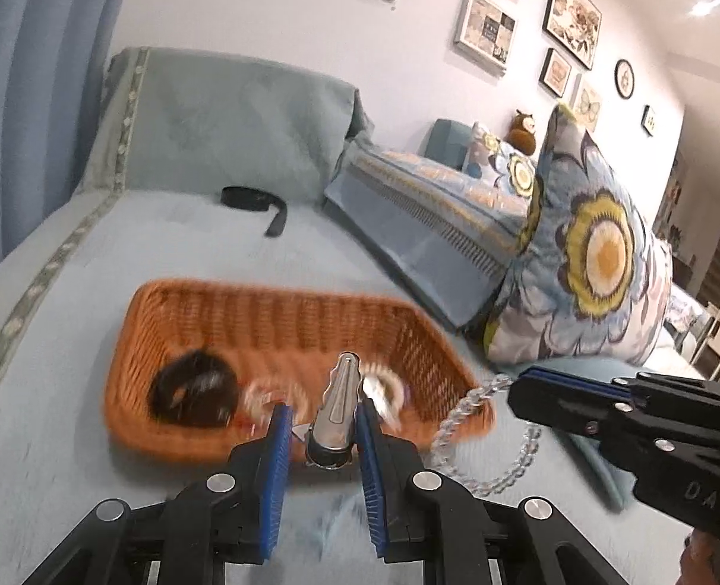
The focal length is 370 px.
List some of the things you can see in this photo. There is a woven basket, a metal clip, a beaded bracelet, a sofa, a patterned cushion, framed pictures and black gripper jaws.
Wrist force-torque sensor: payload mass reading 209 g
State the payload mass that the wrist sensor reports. 209 g
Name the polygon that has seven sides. A heptagon
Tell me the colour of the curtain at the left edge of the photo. The curtain is blue.
Is it the silver hair clip at pixel x=337, y=405 or the wicker basket at pixel x=208, y=293 that's closer to the camera? the silver hair clip
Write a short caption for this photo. Robot grippers working above a covered sofa
